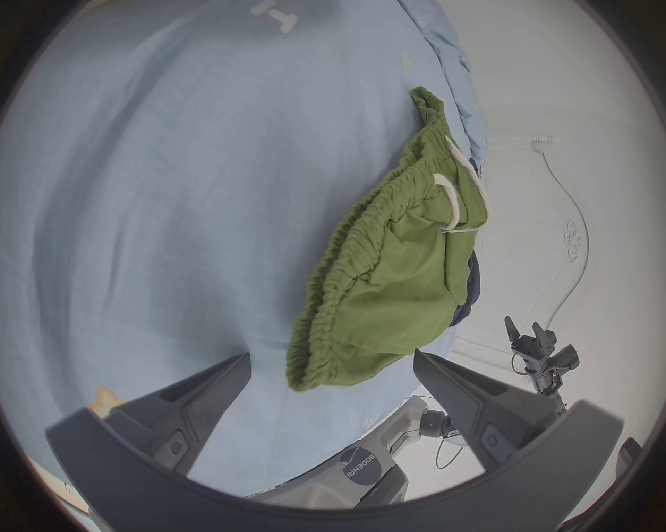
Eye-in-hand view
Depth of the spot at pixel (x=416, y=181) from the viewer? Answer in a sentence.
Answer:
In camera coordinates, the spot at pixel (x=416, y=181) has a depth of 0.112 metres.
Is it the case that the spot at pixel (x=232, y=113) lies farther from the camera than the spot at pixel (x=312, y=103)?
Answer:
No.
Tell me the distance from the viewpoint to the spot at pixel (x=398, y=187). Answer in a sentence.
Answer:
In camera coordinates, the spot at pixel (x=398, y=187) has a depth of 0.106 metres.
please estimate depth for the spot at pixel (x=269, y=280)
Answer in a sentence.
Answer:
Looking through the camera, the spot at pixel (x=269, y=280) is about 0.092 metres away.
